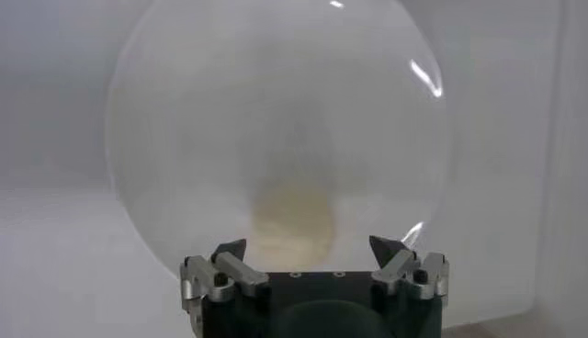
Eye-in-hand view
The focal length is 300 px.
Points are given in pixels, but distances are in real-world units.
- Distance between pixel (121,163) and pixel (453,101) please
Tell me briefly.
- The real-world distance between pixel (121,163) and pixel (453,101) is approximately 33.7cm.
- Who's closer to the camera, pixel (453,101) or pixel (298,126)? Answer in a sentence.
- From the camera's viewpoint, the closer of pixel (453,101) and pixel (298,126) is pixel (298,126).
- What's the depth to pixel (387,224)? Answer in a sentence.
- Seen from the camera, pixel (387,224) lies at a depth of 32.0cm.
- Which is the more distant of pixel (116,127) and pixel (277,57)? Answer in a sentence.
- Of pixel (116,127) and pixel (277,57), the more distant from the viewpoint is pixel (277,57).
